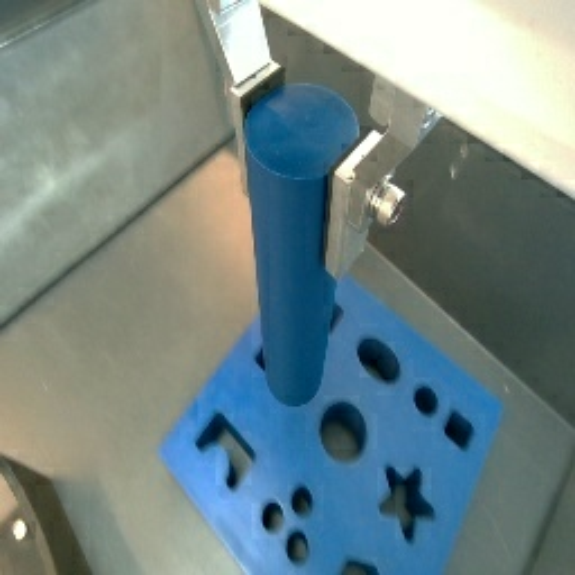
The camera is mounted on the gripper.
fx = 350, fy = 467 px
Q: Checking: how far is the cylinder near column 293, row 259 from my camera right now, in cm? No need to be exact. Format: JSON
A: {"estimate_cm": 14}
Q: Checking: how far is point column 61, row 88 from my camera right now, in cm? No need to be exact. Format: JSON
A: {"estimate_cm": 40}
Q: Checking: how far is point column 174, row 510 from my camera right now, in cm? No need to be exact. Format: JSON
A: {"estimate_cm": 33}
